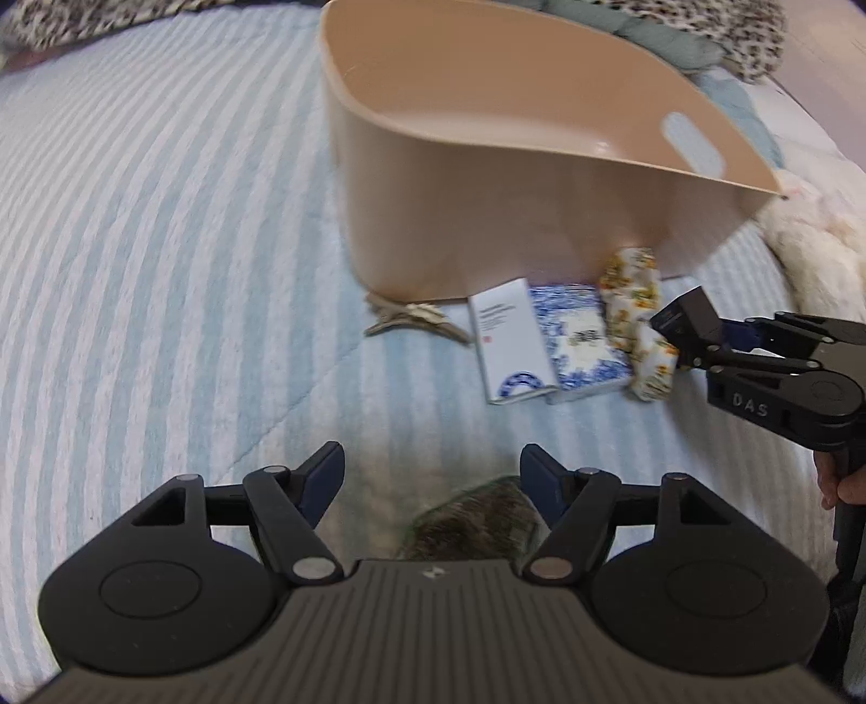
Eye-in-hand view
Prompt: Looking at this photo, what's the depth of the blue-patterned box at (585, 341), in centimeters?
Response: Approx. 20.3 centimeters.

Prompt: what depth is the white box at (508, 341) at
Use centimeters.
Response: Approx. 20.0 centimeters.

Prompt: Looking at the picture, what's the actual width of the white box at (508, 341), in centimeters?
Response: Approx. 3.6 centimeters.

Prompt: From the image, estimate how long the white box at (508, 341) really is. Use centimeters.
Response: Approx. 6.0 centimeters.

Prompt: How far does the beige plastic basket lie from the point of view of this shot, in centimeters?
Response: Approx. 15.1 centimeters.

